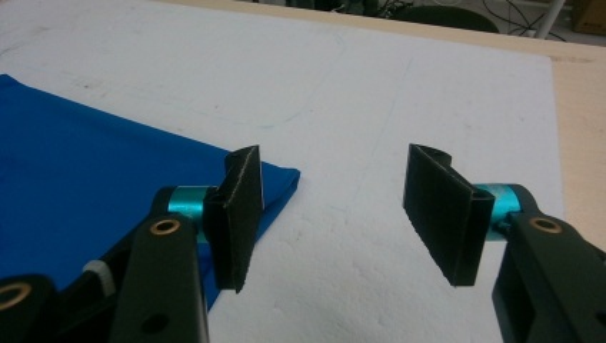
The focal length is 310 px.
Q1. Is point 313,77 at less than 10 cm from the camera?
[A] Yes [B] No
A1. B

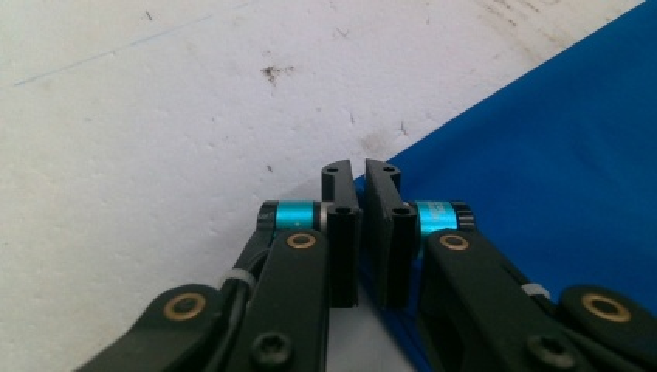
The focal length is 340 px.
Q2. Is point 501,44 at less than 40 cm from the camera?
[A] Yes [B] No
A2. A

